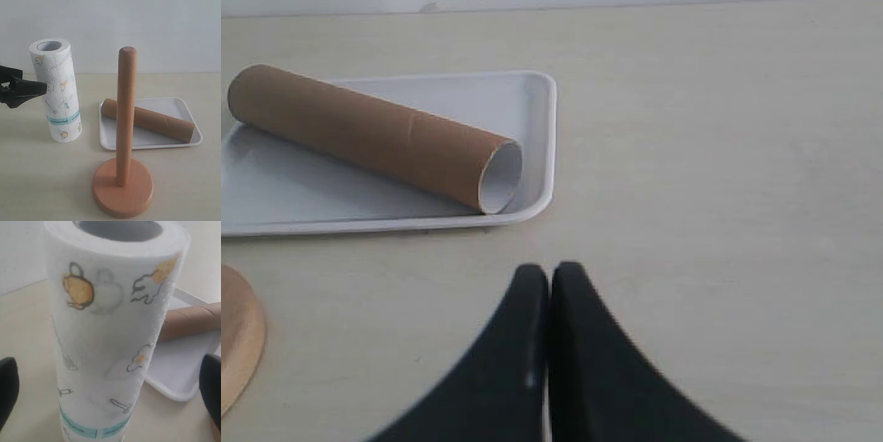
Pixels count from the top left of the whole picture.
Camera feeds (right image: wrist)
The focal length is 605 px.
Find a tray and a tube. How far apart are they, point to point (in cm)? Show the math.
Tray: pixel (536, 97), depth ≈ 51.6 cm
Tube: pixel (372, 136), depth ≈ 41.3 cm
Gap across the image ≈ 11.4 cm
Depth gap = 51.6 − 41.3 = 10.3 cm
Straight-line distance = √(gap across the image² + depth gap²) = √(11.4² + 10.3²) = 15.4 cm
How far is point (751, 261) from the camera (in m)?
0.352
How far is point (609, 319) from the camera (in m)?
0.094
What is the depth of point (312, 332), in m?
0.338
